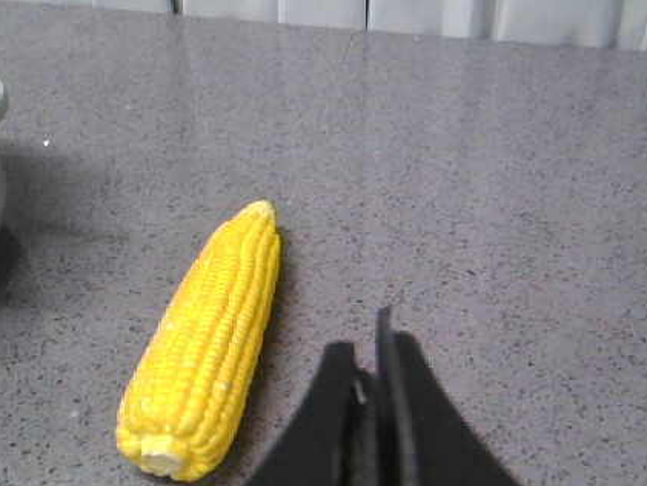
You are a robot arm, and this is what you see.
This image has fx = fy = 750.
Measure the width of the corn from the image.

5 centimeters

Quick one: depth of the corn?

34 centimeters

